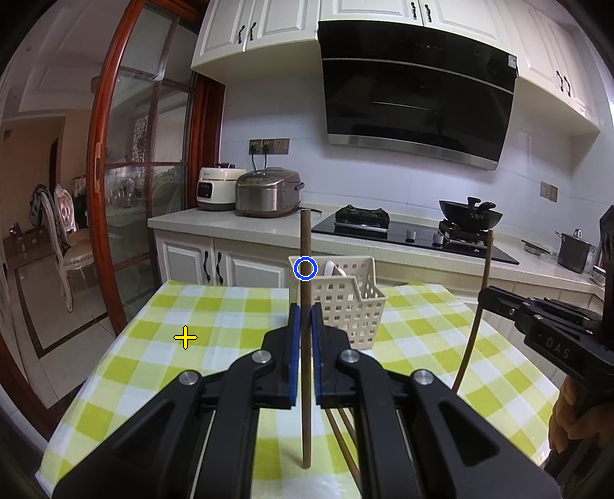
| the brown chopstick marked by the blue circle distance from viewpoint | 12.3 centimeters |
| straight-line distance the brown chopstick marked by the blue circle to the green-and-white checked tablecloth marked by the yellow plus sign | 36.0 centimeters |
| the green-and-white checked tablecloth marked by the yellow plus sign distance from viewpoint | 36.9 centimeters |
